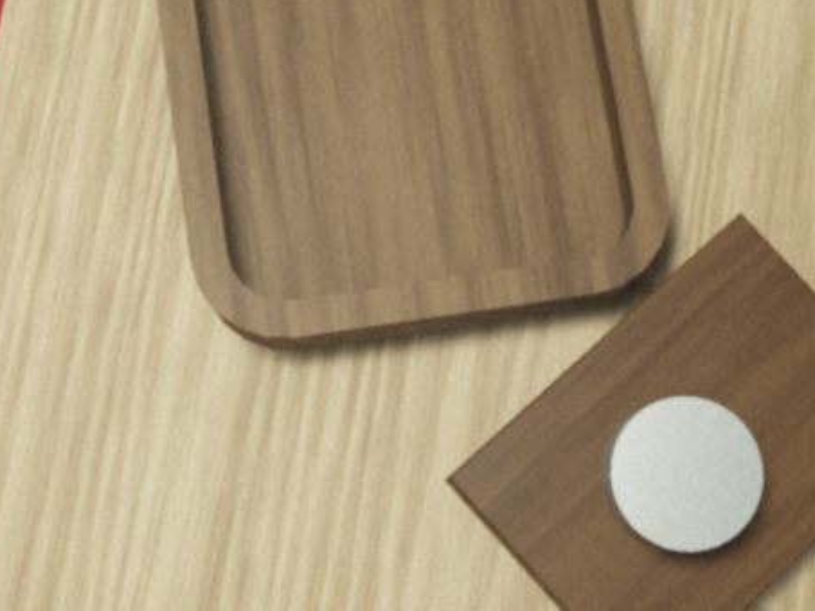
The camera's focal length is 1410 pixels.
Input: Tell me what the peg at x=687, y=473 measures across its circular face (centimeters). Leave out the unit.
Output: 3
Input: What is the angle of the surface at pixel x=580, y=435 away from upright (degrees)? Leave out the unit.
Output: 90
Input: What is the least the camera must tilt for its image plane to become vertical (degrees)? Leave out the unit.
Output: 80
